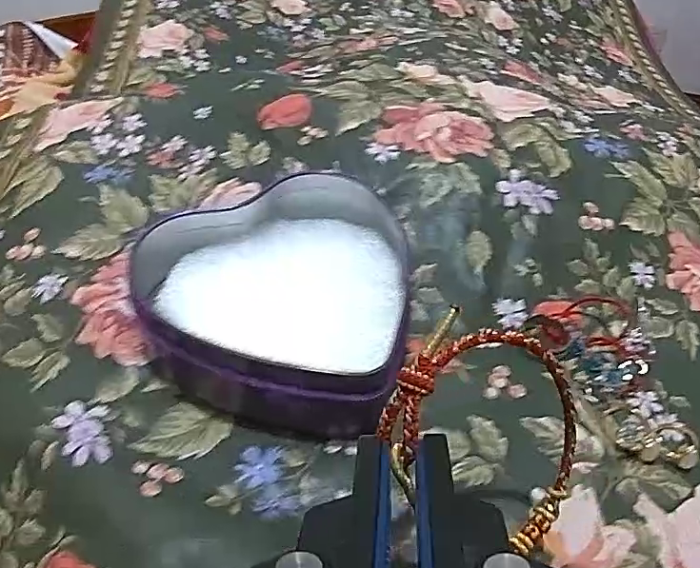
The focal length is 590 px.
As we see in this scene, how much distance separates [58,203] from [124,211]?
0.119ft

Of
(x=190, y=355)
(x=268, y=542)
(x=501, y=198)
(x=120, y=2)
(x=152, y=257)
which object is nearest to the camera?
(x=268, y=542)

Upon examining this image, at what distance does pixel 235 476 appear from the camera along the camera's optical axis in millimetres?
174

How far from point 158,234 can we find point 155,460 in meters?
0.08

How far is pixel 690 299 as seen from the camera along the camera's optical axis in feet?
0.80

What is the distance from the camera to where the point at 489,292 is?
241mm

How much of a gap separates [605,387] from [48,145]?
30.7 cm

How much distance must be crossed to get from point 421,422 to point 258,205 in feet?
0.33

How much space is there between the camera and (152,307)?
0.18m

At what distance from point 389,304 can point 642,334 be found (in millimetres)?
121

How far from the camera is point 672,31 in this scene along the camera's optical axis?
160.5 cm

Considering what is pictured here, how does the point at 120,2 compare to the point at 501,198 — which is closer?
the point at 501,198

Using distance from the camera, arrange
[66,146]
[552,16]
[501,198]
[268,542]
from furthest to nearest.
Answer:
[552,16], [66,146], [501,198], [268,542]

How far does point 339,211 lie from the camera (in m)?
0.23

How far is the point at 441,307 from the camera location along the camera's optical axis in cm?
23.5

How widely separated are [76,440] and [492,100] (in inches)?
11.16

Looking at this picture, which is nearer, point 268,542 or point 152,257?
point 268,542

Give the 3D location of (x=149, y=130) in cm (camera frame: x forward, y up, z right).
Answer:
(30.4, 8.5, -11.2)

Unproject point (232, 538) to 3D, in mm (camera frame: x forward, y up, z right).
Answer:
(155, -73, -35)

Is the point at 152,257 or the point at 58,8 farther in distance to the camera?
the point at 58,8

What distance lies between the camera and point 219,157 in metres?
0.28

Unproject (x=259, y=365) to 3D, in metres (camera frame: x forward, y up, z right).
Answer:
(0.172, -0.024, -0.027)

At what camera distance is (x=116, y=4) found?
1.831 feet
